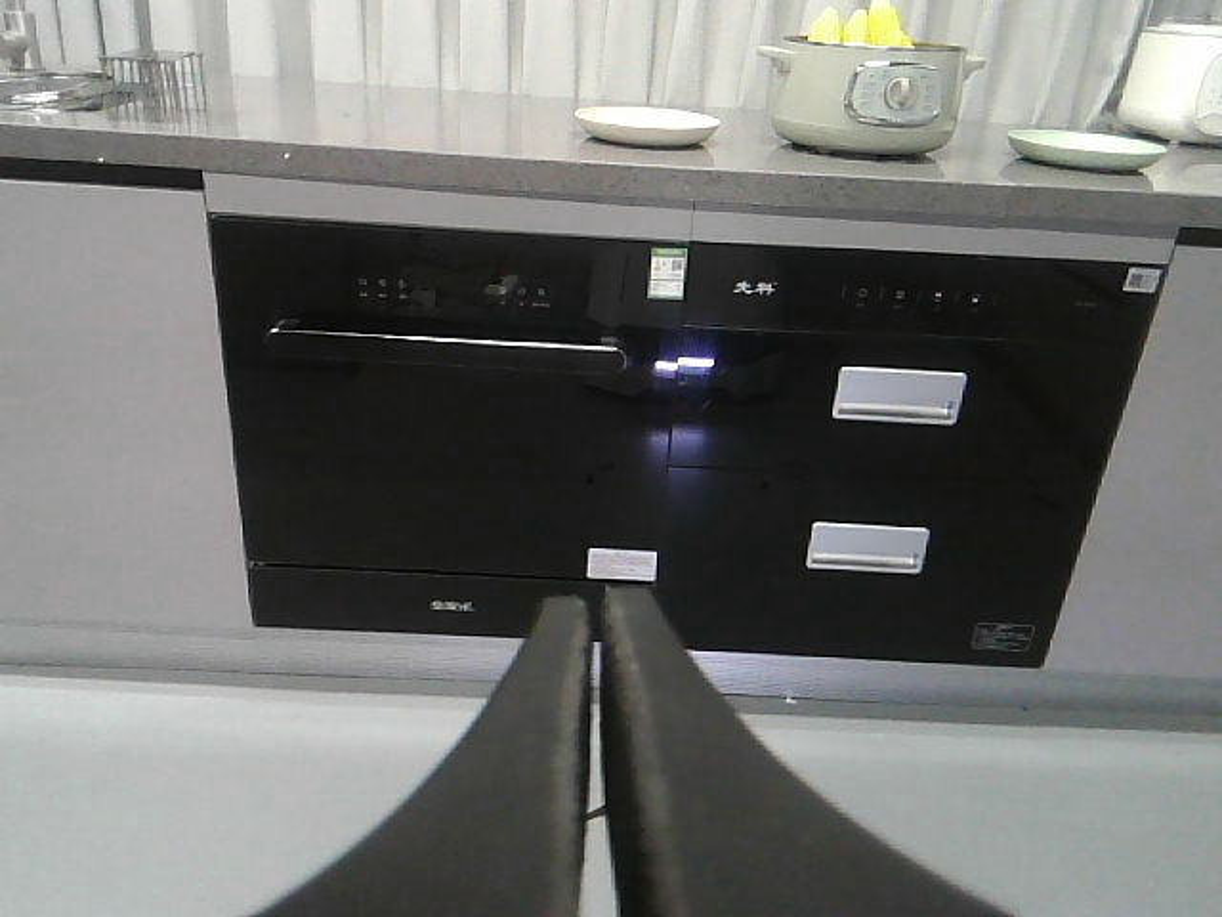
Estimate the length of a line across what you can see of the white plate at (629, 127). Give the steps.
Actual size ≈ 17.2 cm
Edge pixels: (583, 127), (716, 127)
Apparent size = 716 − 583 = 133 px
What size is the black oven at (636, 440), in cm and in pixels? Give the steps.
Actual size ≈ 115.1 cm
Edge pixels: (234, 419), (1102, 466)
Apparent size = √((1102 − 234)² + (466 − 419)²) = 869 px
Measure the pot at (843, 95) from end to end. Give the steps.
Actual size ≈ 22.4 cm
Edge pixels: (777, 92), (958, 102)
Apparent size = √((958 − 777)² + (102 − 92)²) = 181 px
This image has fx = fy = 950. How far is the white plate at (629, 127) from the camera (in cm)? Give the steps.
Distance from the camera = focal length × actual size ÷ apparent size = 950 × 17.2 ÷ 133 = 122.9 cm
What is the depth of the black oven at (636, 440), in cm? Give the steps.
Distance from the camera = focal length × actual size ÷ apparent size = 950 × 115.1 ÷ 869 = 125.8 cm
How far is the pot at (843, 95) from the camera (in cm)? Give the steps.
Distance from the camera = focal length × actual size ÷ apparent size = 950 × 22.4 ÷ 181 = 117.6 cm
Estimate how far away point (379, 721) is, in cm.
146.6
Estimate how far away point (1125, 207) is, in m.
1.117
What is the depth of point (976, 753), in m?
1.398
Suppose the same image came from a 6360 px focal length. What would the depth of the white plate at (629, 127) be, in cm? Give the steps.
Distance from the camera = focal length × actual size ÷ apparent size = 6360 × 17.2 ÷ 133 = 822.5 cm
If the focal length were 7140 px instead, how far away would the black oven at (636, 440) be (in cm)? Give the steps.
Distance from the camera = focal length × actual size ÷ apparent size = 7140 × 115.1 ÷ 869 = 945.7 cm
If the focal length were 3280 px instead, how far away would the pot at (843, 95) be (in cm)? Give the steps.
Distance from the camera = focal length × actual size ÷ apparent size = 3280 × 22.4 ÷ 181 = 405.9 cm
